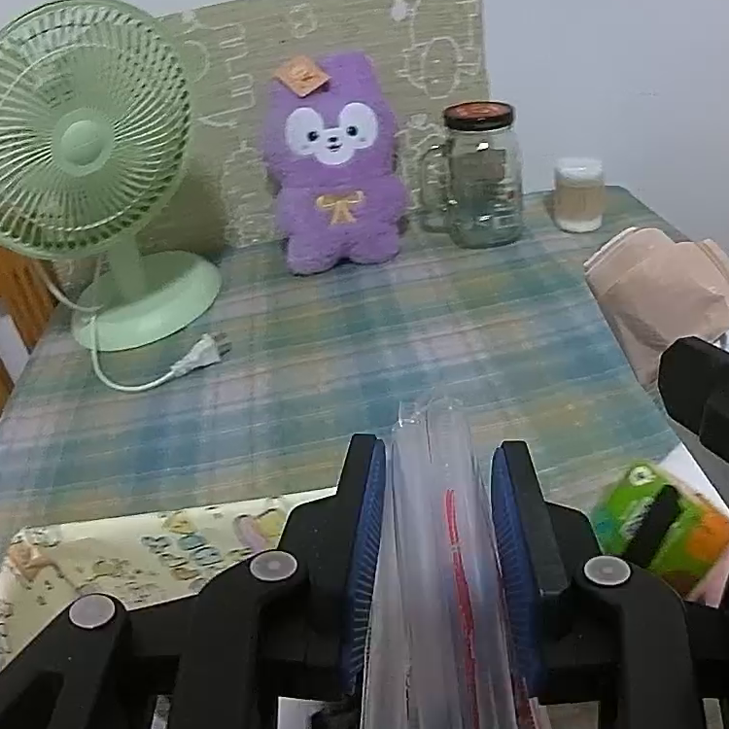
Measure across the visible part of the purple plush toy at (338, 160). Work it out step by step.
Real size ≈ 12.6 cm
Opposite edges: (270, 172), (393, 152)
Size in the image = √((393 - 270)² + (172 - 152)²) = 125 px
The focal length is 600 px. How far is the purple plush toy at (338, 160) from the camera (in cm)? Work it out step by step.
Distance from the camera = focal length × real size / size in the image = 600 × 12.6 / 125 = 60.5 cm
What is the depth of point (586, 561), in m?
0.078
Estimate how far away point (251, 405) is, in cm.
43.7
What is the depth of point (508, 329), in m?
0.494
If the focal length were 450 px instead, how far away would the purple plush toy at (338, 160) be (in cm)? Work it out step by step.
Distance from the camera = focal length × real size / size in the image = 450 × 12.6 / 125 = 45.4 cm
